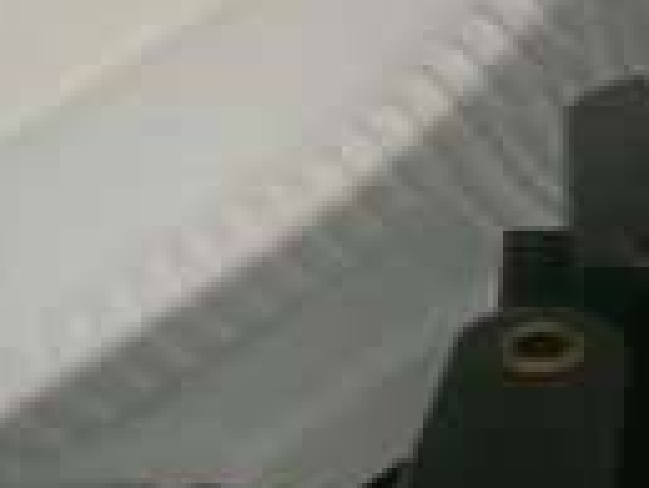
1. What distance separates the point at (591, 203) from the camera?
Roughly 3.4 in.
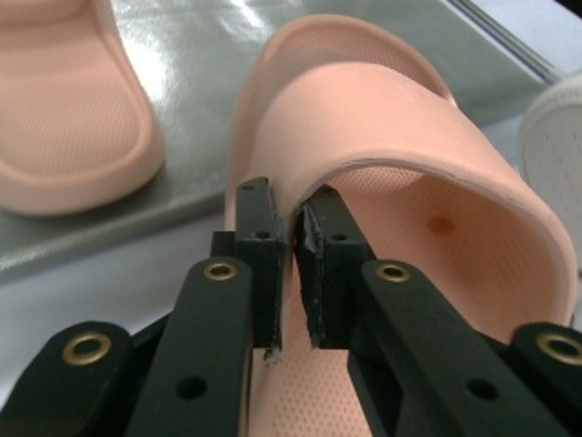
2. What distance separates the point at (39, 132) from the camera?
Roughly 6.5 in.
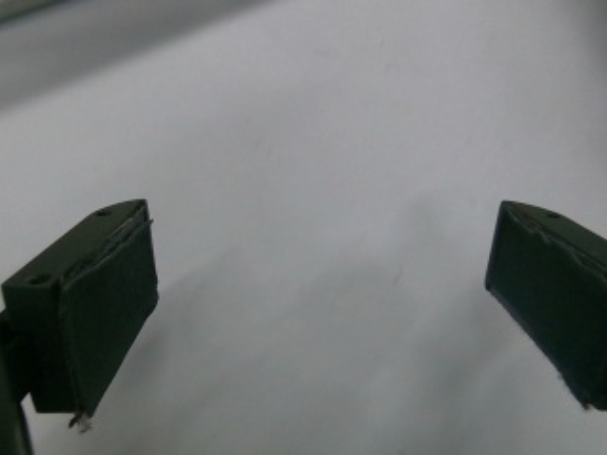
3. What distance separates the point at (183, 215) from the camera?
Roughly 4.9 in.
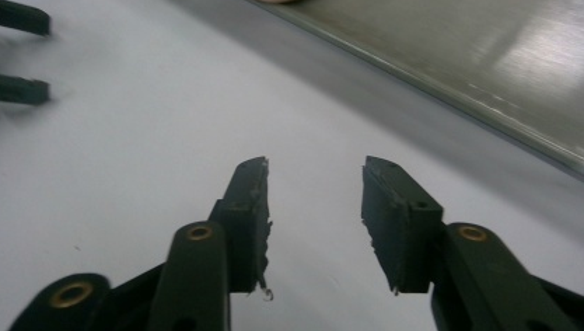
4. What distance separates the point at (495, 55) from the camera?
Roughly 8.9 in.
